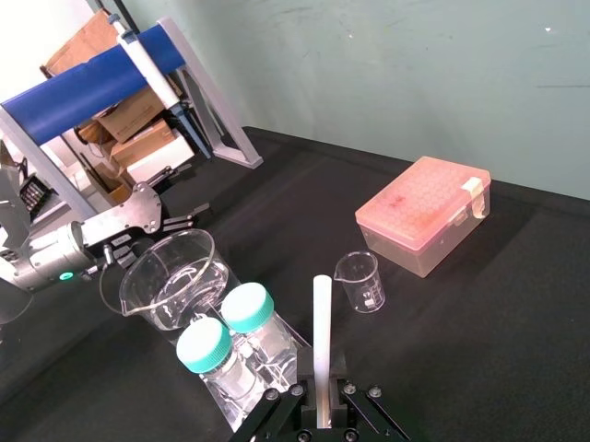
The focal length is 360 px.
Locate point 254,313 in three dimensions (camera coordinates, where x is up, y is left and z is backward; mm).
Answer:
(-56, 28, -236)

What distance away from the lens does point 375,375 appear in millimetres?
305

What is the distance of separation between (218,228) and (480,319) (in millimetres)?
393

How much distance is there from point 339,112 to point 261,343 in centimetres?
88.9

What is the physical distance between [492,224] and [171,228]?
1.141 feet

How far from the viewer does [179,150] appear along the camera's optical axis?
1759 mm

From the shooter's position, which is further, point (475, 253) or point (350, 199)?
point (350, 199)

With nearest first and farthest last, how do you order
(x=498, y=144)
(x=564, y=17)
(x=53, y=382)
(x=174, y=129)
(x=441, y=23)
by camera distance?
(x=53, y=382), (x=564, y=17), (x=441, y=23), (x=498, y=144), (x=174, y=129)

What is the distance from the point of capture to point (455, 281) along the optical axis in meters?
0.343

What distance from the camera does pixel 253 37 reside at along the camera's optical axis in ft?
3.636

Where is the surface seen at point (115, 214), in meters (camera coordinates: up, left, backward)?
(0.015, 0.216, -0.427)

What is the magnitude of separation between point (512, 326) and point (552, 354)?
0.109 feet

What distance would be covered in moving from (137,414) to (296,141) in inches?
20.34

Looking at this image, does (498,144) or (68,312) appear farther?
(498,144)

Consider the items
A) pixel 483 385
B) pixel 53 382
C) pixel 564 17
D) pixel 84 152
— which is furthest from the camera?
pixel 84 152

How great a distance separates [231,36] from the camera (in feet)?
3.947

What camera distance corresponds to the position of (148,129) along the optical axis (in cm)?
179.1

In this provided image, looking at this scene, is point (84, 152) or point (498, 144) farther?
point (84, 152)

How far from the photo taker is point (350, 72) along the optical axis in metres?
0.894

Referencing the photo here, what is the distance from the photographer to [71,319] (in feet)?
1.741

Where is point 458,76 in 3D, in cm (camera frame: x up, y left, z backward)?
(28.6, -30.4, -68.5)

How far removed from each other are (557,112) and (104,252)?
2.320 feet

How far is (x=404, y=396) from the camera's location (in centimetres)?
28.3
